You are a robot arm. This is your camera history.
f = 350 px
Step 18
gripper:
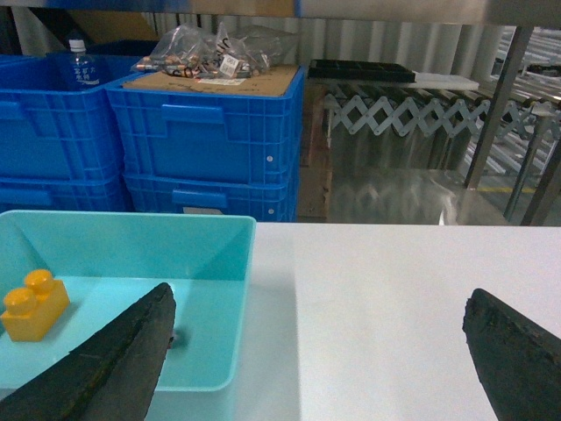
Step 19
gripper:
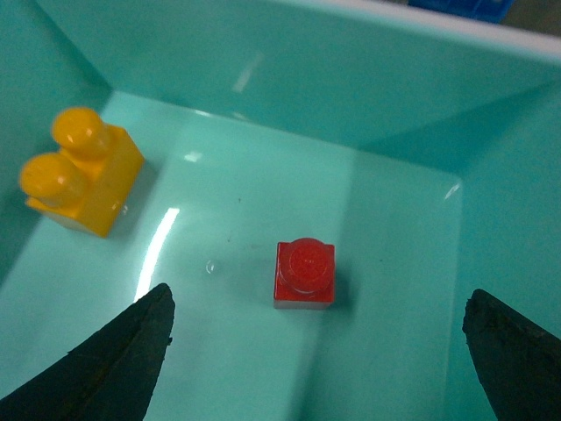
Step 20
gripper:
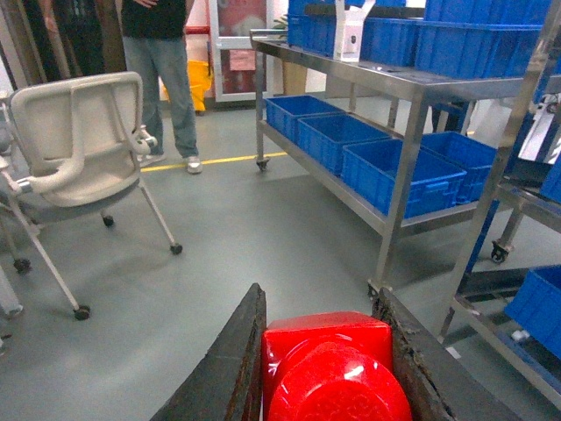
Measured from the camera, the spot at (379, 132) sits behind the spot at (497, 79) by 67 centimeters.
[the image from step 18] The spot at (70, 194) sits 64 centimeters from the camera.
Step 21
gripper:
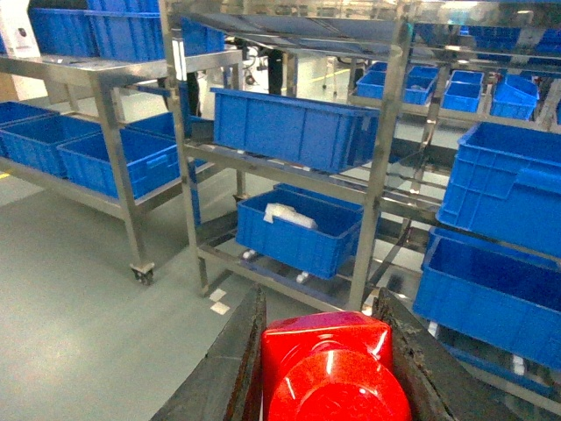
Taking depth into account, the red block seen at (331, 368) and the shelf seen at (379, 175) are 81 centimeters apart.
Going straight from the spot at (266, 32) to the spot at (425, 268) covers 87 centimeters.
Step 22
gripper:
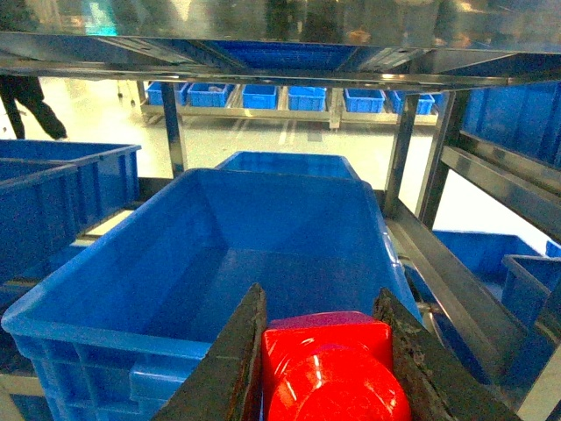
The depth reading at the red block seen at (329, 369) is 7 centimeters.
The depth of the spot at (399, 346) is 8 centimeters.
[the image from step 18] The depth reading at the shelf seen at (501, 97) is 121 centimeters.
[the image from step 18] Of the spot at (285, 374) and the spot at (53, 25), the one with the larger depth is the spot at (53, 25).
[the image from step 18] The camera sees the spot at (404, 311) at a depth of 45 centimeters.
